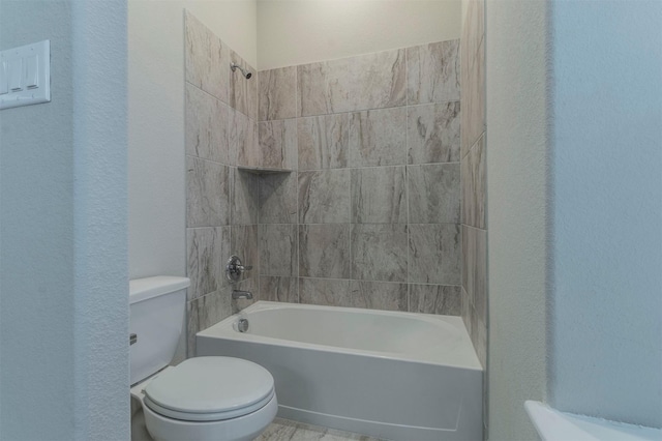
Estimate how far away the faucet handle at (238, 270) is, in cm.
196.1
